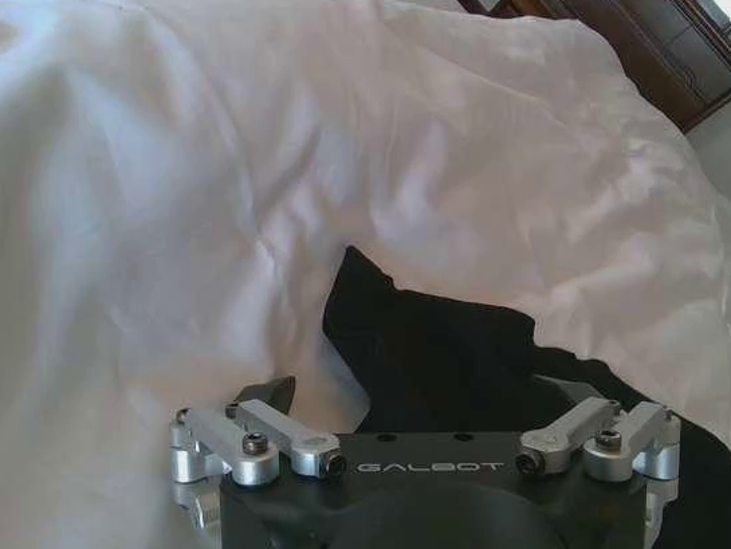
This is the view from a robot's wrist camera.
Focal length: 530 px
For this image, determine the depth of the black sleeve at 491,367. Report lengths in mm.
262 mm.
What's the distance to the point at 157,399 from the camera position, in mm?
170 mm.
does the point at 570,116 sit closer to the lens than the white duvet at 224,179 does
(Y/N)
N.
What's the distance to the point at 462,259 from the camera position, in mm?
309 mm.
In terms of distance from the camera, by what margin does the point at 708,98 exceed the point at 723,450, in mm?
2110 mm.
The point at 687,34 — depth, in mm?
2380 mm.
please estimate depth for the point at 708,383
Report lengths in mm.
444 mm.
